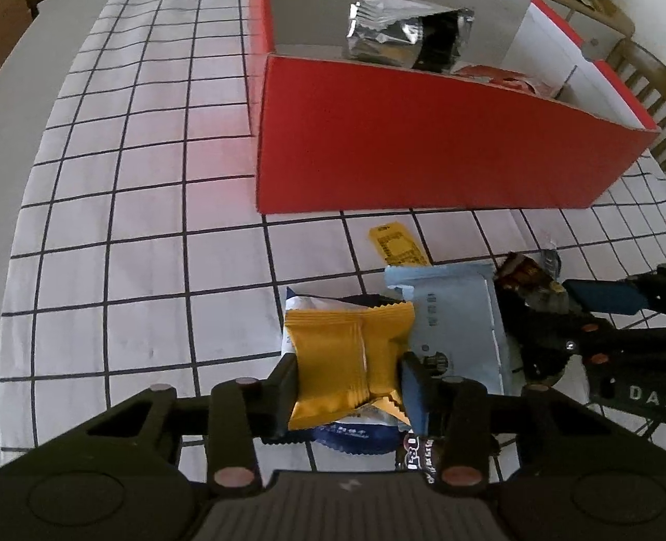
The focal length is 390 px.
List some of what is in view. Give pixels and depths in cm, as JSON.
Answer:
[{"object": "silver packet", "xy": [410, 36], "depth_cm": 12.7}, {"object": "red box", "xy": [447, 158], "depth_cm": 19.7}, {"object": "yellow packet", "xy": [348, 365], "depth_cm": 13.4}]

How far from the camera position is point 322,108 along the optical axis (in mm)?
156

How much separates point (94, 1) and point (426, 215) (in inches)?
19.25

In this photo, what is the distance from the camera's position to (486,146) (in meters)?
0.191

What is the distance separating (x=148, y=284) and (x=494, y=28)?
392mm

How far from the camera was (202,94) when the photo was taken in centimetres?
26.8

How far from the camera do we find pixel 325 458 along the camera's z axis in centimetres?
16.7

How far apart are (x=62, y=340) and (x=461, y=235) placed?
24.7 cm

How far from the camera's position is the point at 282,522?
4.9cm

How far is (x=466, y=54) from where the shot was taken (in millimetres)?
351

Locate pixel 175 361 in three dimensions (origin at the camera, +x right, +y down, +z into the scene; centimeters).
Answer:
(-7.8, 4.4, 17.6)

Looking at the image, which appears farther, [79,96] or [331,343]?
[79,96]

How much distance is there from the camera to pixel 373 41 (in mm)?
128

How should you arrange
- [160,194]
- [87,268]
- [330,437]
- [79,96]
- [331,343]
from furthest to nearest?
[79,96]
[160,194]
[87,268]
[330,437]
[331,343]

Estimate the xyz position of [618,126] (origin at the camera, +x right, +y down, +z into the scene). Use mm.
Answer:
(171, -87, 176)

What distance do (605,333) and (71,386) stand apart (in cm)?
24.9

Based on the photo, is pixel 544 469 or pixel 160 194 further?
pixel 160 194

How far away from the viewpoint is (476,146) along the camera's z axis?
0.190m
